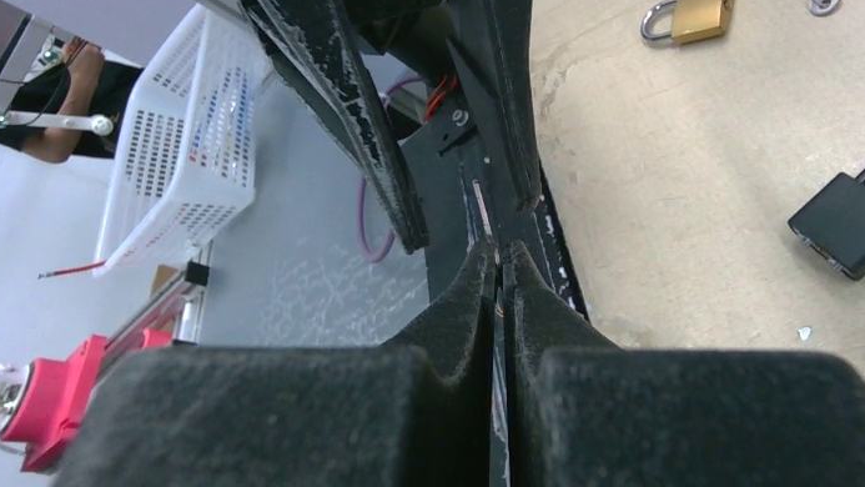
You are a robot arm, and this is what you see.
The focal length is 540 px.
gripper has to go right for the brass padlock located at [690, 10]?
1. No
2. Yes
2
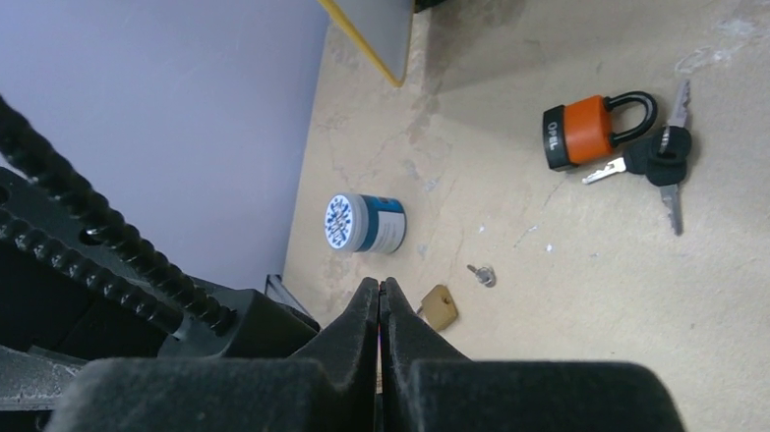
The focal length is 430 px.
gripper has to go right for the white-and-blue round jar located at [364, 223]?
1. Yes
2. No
2
